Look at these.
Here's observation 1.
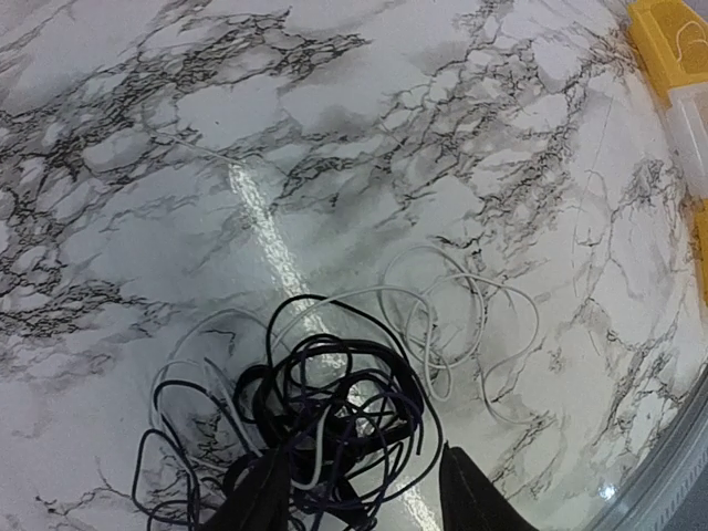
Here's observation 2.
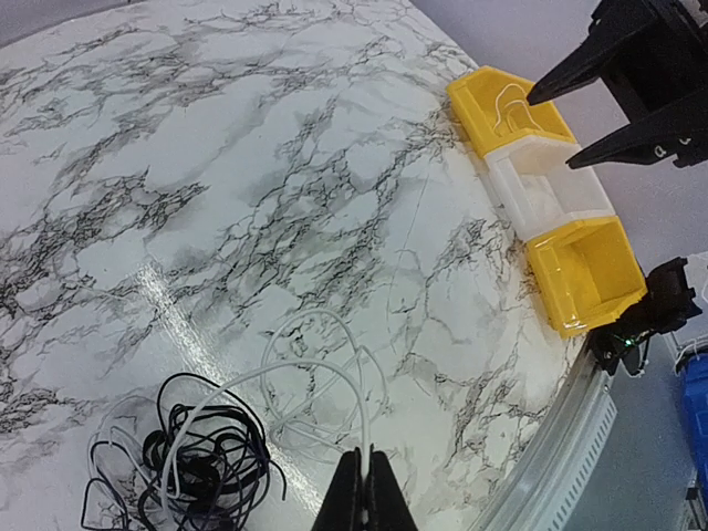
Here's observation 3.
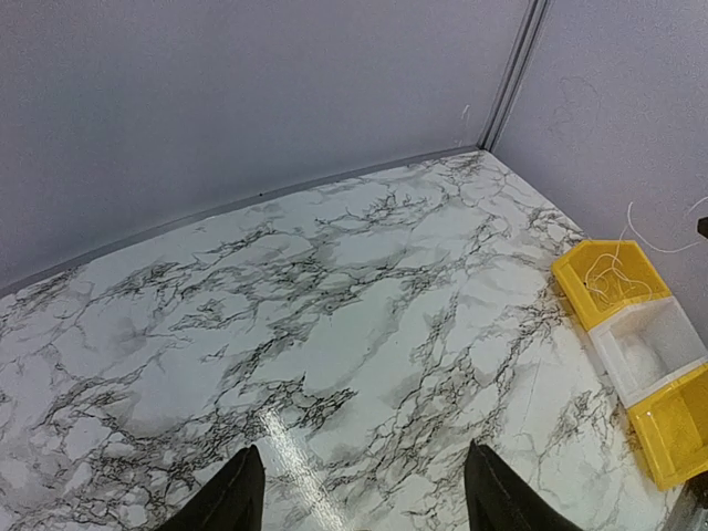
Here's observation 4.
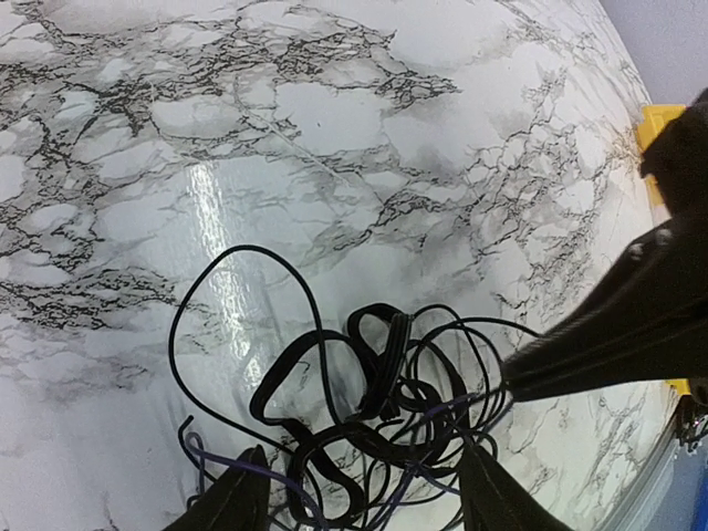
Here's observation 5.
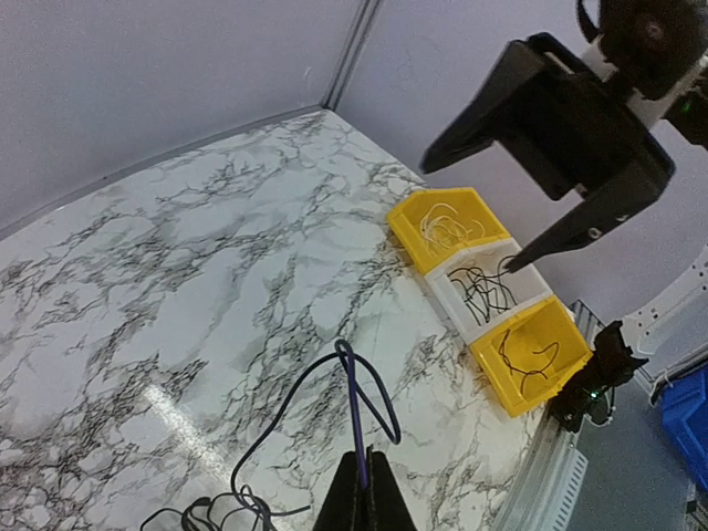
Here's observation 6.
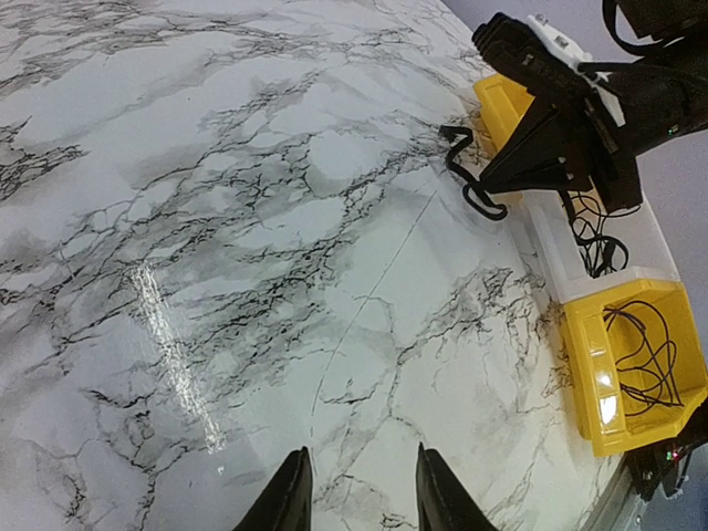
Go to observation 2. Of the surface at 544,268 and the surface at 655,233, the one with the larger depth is the surface at 655,233.
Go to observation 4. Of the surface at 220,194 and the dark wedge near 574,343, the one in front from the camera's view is the dark wedge near 574,343.
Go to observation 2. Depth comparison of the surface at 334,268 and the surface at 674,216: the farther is the surface at 674,216.
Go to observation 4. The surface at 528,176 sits 9.3 in from the camera.
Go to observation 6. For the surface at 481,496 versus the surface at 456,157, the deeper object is the surface at 456,157.
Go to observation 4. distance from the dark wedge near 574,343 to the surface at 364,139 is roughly 5.4 in
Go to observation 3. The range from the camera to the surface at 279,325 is 16.2 in.
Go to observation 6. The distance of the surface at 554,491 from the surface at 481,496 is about 3.0 in.
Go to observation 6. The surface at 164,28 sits 9.1 in from the camera.
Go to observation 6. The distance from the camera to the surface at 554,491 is 8.4 in.
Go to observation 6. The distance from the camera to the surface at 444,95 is 13.9 in.
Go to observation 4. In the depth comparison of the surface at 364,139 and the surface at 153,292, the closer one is the surface at 153,292.
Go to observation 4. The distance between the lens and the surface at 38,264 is 4.2 in.
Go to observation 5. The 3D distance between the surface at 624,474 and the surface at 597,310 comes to 13.9 in.
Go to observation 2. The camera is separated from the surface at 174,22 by 13.7 in.
